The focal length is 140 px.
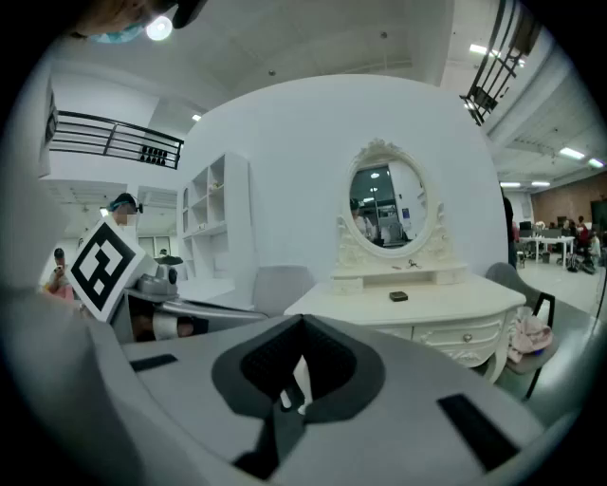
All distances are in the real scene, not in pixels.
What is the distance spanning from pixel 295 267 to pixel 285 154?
885 mm

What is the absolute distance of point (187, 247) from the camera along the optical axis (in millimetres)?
1416

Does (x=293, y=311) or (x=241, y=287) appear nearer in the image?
(x=293, y=311)

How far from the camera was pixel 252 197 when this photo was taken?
3.860 ft

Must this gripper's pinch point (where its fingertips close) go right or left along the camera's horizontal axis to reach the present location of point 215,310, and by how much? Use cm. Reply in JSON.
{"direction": "left", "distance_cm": 7.2}

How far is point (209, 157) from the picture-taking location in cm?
151.0

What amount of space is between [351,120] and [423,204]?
740mm

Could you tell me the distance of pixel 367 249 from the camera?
0.76 meters

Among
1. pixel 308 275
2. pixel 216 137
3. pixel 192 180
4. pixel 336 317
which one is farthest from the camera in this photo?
pixel 216 137

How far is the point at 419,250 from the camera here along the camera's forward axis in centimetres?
64.6

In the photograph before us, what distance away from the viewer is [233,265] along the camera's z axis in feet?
3.23

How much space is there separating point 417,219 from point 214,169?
1.65 meters

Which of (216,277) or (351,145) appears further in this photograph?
(216,277)

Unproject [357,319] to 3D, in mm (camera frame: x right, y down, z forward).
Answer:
(173, 257, 439)

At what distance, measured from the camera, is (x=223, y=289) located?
38.33 inches

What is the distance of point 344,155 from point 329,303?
0.89 meters

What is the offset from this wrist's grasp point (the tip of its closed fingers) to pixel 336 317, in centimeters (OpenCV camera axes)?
(11.5, 21.1, 36.8)

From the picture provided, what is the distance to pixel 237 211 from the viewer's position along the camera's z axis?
1.06m

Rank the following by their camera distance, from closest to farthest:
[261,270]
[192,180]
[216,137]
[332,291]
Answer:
[332,291] < [261,270] < [192,180] < [216,137]

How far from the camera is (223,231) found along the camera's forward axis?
3.900 feet

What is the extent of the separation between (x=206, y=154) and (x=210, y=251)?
1375 millimetres

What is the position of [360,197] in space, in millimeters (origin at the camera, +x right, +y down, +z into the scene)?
(329, -278, 805)

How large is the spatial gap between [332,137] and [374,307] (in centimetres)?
105.8

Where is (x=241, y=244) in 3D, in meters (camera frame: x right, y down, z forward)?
(-0.511, 0.003, 1.066)

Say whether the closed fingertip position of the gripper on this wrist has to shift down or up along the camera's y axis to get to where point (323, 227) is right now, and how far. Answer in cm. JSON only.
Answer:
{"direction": "up", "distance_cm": 16.2}

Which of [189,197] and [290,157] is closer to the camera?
[290,157]

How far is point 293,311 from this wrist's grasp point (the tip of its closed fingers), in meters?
0.51
